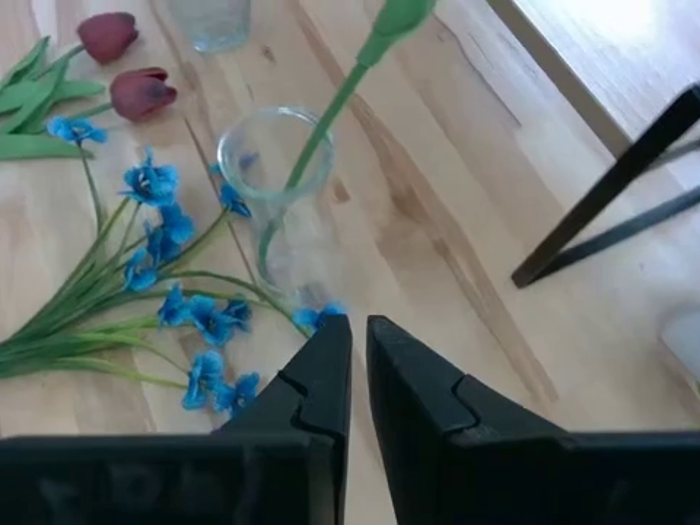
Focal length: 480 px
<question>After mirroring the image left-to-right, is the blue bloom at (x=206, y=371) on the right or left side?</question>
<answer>Right</answer>
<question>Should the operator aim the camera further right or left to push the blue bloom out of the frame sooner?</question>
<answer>Right</answer>
